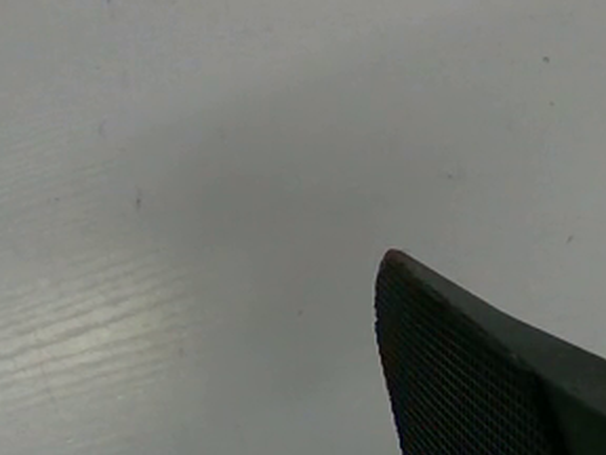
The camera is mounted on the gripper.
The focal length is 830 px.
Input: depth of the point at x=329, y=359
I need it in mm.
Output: about 366 mm
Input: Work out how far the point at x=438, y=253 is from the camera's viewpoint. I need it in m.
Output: about 0.383 m
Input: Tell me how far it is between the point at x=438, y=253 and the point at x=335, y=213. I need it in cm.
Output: about 4.8 cm
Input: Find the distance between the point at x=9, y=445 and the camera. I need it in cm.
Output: about 34.0 cm
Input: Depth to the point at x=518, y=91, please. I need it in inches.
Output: about 16.0 in
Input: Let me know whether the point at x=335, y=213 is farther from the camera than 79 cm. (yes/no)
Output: no
